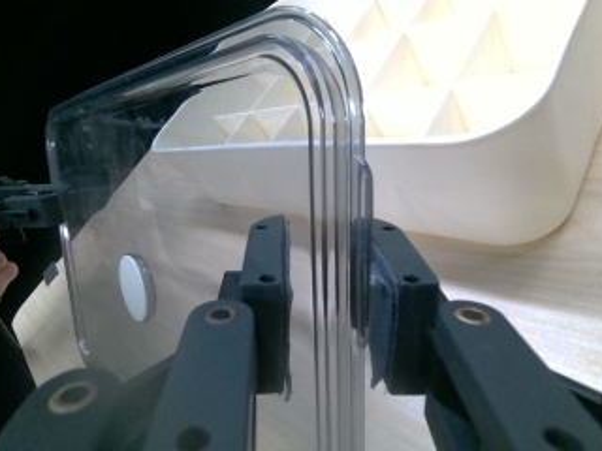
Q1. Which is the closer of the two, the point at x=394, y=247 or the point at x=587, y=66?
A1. The point at x=394, y=247

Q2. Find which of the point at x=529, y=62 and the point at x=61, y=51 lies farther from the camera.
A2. The point at x=61, y=51

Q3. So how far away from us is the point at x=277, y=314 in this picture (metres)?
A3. 0.077m

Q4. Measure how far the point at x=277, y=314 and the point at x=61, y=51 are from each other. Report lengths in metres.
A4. 1.344m

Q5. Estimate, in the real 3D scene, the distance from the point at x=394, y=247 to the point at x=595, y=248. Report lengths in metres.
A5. 0.128m

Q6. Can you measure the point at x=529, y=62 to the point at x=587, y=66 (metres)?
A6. 0.086m

